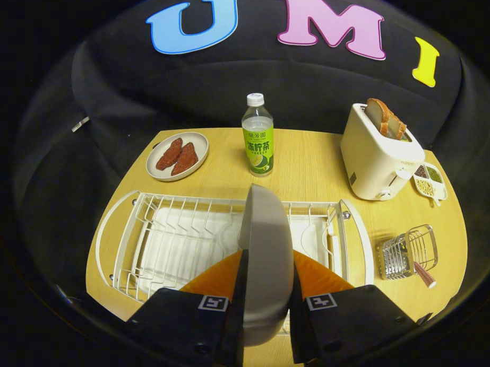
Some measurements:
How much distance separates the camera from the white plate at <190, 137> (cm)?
50 centimeters
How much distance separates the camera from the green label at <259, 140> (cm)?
32 centimeters
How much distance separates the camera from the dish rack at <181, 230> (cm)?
31 centimeters
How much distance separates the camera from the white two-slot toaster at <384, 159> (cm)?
25 centimeters
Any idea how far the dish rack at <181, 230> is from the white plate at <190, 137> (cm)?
35 centimeters
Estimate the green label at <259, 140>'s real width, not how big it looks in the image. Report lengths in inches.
2 inches
